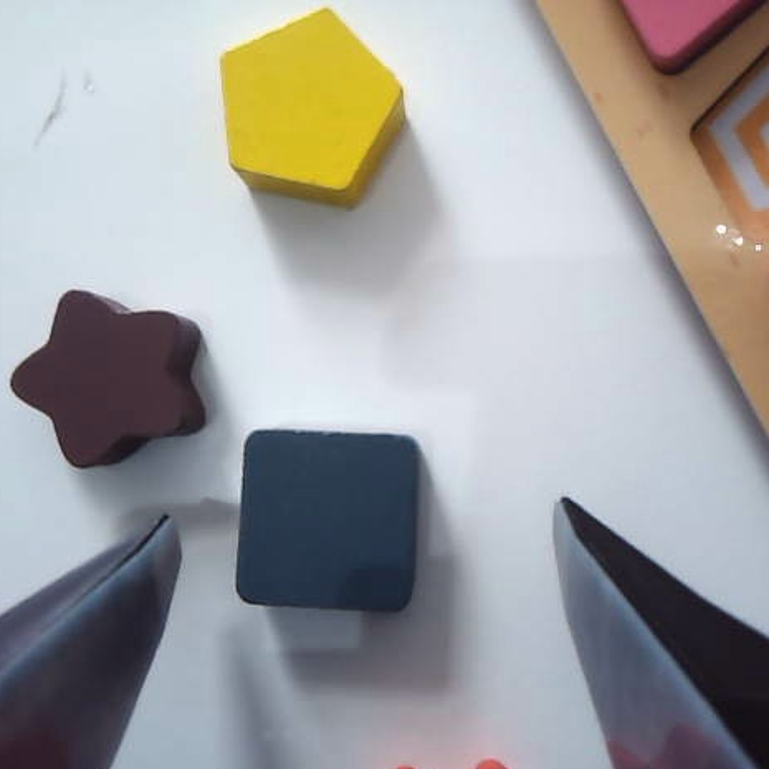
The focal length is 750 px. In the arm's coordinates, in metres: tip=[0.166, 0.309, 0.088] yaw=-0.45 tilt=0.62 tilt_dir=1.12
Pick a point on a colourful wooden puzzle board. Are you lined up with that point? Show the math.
Colourful wooden puzzle board: pixel (647, 108)
Going straight down, the gripper lands at: (360, 617)
Gap right in the picture ≈ 0.050 m
Gap up in the picture ≈ 0.093 m
Picture right, in the arm's axes = (cos(yaw), sin(yaw)) = (cos(-0.45), sin(-0.45)) = (0.900, -0.435)
Picture up, in the arm's axes = (-sin(yaw), cos(yaw)) = (0.435, 0.900)
Move = gap right × picture right + gap up × picture up = 0.050 × (0.900, -0.435) + 0.093 × (0.435, 0.900) = (0.085, 0.062) m
Goal = tip + move = (0.166, 0.309) + (0.085, 0.062) = (0.251, 0.371) m
Distance to move = √(0.085² + 0.062²) = 0.105 m
Lined up (within 0.02 m)? 0.105 ≥ 0.02, so no
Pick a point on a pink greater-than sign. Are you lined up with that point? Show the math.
Pink greater-than sign: pixel (675, 28)
Going straight down, the gripper lands at: (360, 617)
Gap right in the picture ≈ 0.052 m
Gap up in the picture ≈ 0.102 m
Picture right, in the arm's axes = (cos(yaw), sin(yaw)) = (cos(-0.45), sin(-0.45)) = (0.900, -0.435)
Picture up, in the arm's axes = (-sin(yaw), cos(yaw)) = (0.435, 0.900)
Move = gap right × picture right + gap up × picture up = 0.052 × (0.900, -0.435) + 0.102 × (0.435, 0.900) = (0.091, 0.069) m
Goal = tip + move = (0.166, 0.309) + (0.091, 0.069) = (0.257, 0.378) m
Distance to move = √(0.091² + 0.069²) = 0.114 m
Lined up (within 0.02 m)? 0.114 ≥ 0.02, so no
